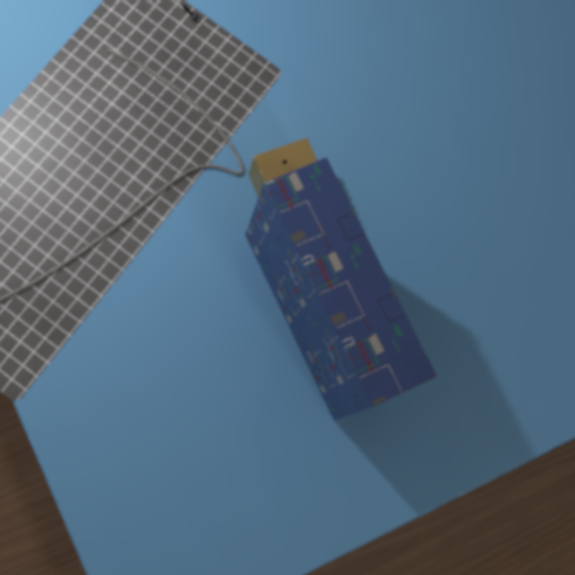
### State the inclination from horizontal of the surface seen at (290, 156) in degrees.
1°

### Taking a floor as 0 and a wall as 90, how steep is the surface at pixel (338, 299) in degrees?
0°

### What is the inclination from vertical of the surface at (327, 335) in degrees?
0°

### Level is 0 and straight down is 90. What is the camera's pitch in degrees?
74°

